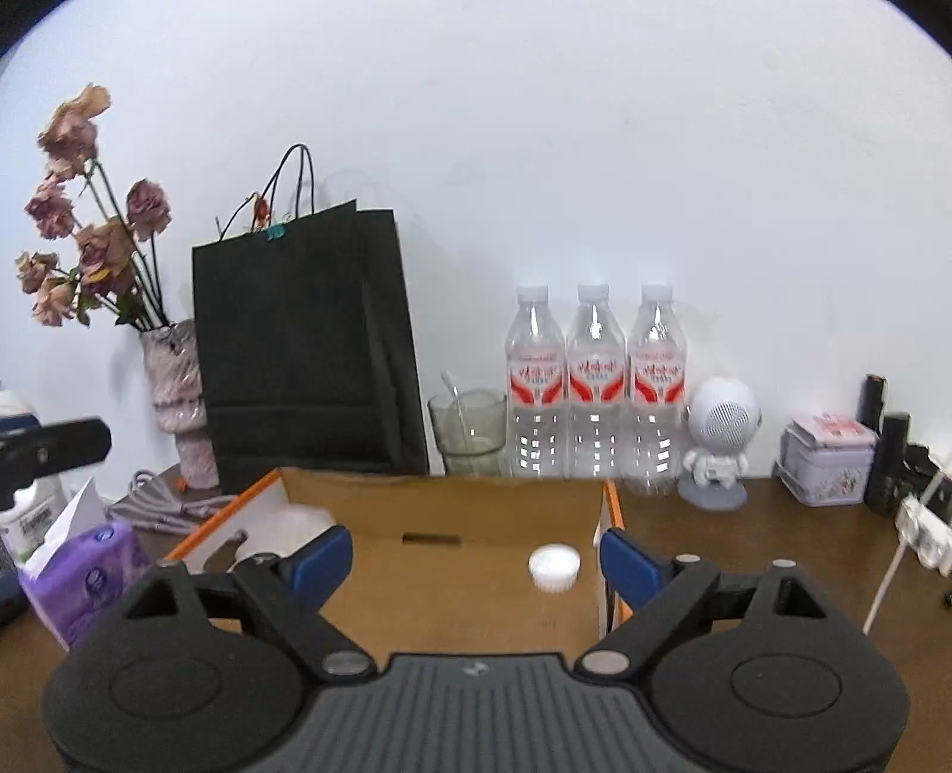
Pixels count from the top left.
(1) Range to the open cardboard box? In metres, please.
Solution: around 0.391 m
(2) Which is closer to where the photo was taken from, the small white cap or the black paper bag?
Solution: the small white cap
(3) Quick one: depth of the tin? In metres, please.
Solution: around 0.368 m
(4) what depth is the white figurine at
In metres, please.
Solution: around 0.411 m
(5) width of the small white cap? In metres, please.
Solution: around 0.042 m
